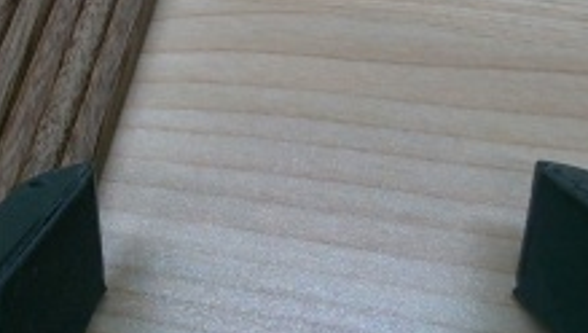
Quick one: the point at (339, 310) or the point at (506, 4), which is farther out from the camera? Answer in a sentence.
It's the point at (506, 4).
